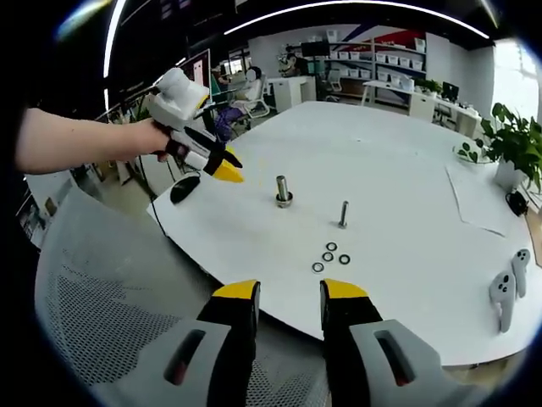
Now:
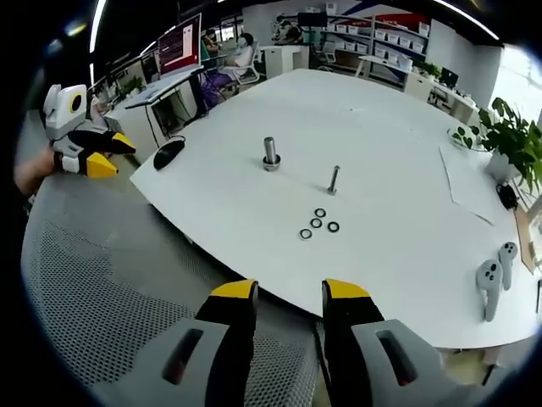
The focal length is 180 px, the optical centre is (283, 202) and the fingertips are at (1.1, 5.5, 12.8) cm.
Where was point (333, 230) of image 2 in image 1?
[345, 263]
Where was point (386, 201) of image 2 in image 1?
[396, 229]
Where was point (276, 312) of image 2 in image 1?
[291, 342]
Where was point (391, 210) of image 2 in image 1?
[401, 238]
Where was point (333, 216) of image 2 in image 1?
[344, 249]
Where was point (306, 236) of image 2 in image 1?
[318, 270]
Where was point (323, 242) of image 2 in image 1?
[335, 274]
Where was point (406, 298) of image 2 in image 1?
[419, 320]
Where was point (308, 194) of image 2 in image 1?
[319, 229]
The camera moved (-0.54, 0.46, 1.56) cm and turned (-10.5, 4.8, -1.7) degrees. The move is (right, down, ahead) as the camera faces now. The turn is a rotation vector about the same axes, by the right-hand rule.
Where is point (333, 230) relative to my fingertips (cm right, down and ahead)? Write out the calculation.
Match in image 1: (345, 263)
Lens distortion: small
Without the rotation = (345, 263) rotated by (10.5, -4.8, 1.7) degrees = (325, 228)
Parallax in x = 325 - 333 = -8 px, too small to triangulate
Estimated depth ≈ 26.9 cm
Right of the camera ≈ 7.8 cm
Down from the camera ≈ 4.3 cm
Offset = (right, down, depth) - fingertips = (7.8, 4.3, 26.9) - (1.1, 5.5, 12.8) = (6.7, -1.2, 14.1) cm
Between the fingers? no
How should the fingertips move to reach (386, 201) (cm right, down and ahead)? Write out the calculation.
Match in image 1: (396, 229)
Lens distortion: too large to triangulate
Estimated depth ≈ 29.6 cm
Right of the camera ≈ 19.2 cm
Down from the camera ≈ -0.3 cm
Offset = (right, down, depth) - fingertips = (19.2, -0.3, 29.6) - (1.1, 5.5, 12.8) = (18.1, -5.8, 16.8) cm
Between the fingers? no
